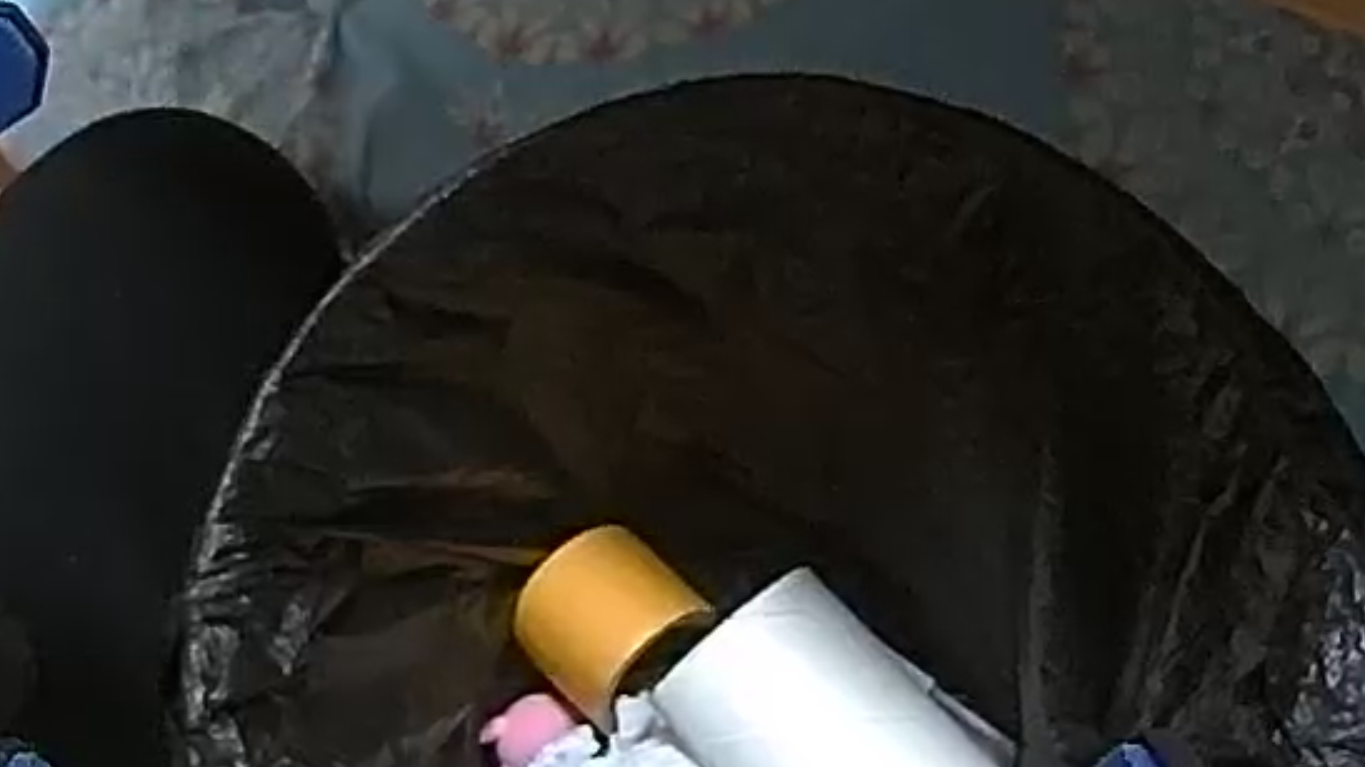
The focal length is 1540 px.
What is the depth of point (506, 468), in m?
0.396
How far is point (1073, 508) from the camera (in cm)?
33.4
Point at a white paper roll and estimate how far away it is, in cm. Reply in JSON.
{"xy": [823, 733], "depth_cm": 37.8}
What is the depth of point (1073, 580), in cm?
34.0
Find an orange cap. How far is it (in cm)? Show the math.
Pixel: (601, 598)
Opposite edges: (541, 670), (660, 559)
Size in pixels = √((660 - 541)² + (670 - 559)²) = 163 px
Actual size ≈ 4.5 cm
Distance from the camera = focal length · actual size / size in pixels = 1540 · 4.5 / 163 = 42.5 cm
